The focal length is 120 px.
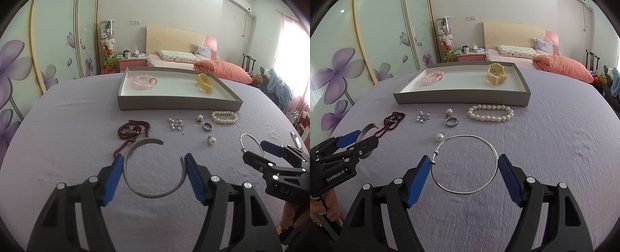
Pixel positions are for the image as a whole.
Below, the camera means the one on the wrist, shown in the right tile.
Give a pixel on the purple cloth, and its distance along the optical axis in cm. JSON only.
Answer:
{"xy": [552, 136], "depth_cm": 16.8}

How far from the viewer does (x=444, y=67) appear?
1.299ft

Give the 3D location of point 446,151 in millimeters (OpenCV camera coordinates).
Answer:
(-27, 38, 175)

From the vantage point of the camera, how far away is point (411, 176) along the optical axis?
0.263 ft

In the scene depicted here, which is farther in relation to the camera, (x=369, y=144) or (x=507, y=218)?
(x=369, y=144)

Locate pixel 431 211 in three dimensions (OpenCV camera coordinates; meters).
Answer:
(-0.040, 0.104, 0.114)

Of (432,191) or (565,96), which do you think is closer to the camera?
(432,191)

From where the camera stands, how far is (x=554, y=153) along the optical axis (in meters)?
0.146

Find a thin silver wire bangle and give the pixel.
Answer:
(465, 191)

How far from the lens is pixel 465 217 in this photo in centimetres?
10.8

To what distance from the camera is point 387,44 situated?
0.770 meters

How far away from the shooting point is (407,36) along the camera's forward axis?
3.377 ft

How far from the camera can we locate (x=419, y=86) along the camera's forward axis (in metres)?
0.339

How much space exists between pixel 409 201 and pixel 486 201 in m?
0.094

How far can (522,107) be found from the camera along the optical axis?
0.741ft

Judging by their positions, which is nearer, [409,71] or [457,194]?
[457,194]

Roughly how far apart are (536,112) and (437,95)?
209 millimetres

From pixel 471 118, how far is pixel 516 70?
23.0 cm

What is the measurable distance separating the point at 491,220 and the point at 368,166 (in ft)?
0.730
